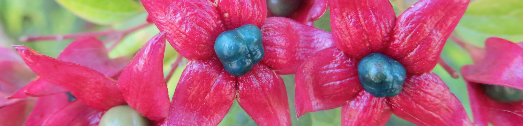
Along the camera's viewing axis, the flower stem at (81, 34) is 2.9 inches out.
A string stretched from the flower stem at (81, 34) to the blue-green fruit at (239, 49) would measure 1.8 inches.
